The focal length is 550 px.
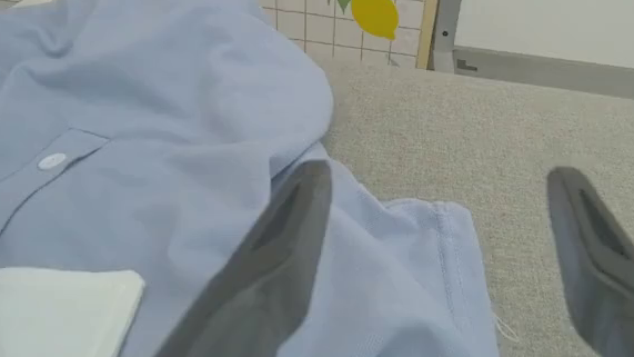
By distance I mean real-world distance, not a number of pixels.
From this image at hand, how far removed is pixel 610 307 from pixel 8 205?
0.273 m

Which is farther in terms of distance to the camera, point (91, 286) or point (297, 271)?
point (91, 286)

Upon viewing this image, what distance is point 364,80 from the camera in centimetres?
39.7

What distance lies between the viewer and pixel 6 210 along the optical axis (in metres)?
0.276

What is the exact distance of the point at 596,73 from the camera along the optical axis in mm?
1079

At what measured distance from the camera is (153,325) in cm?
23.0

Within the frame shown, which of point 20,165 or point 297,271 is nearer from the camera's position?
point 297,271

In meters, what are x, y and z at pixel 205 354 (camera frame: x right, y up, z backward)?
(-0.013, -0.021, -0.072)

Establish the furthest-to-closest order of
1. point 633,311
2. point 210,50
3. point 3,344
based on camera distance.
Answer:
point 210,50, point 3,344, point 633,311

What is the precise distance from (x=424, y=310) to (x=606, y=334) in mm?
127

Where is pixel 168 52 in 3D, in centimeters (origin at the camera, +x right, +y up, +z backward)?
(-8.4, 7.3, -33.1)

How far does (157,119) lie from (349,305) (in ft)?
0.557

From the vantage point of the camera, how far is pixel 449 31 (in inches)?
41.77

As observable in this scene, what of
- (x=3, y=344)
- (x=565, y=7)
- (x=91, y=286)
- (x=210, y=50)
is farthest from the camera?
(x=565, y=7)

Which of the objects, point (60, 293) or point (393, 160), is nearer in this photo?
point (60, 293)

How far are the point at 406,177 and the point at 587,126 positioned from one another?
158 millimetres

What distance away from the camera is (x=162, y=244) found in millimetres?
262

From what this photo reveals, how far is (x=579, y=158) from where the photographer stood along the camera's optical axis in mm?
329

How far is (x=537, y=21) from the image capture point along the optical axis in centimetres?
103.0

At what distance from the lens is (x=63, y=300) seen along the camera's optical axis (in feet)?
0.721

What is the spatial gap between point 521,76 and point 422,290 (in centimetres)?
99.5

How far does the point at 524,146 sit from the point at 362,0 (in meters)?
0.617

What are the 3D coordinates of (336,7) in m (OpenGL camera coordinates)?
(0.034, 0.285, -0.904)
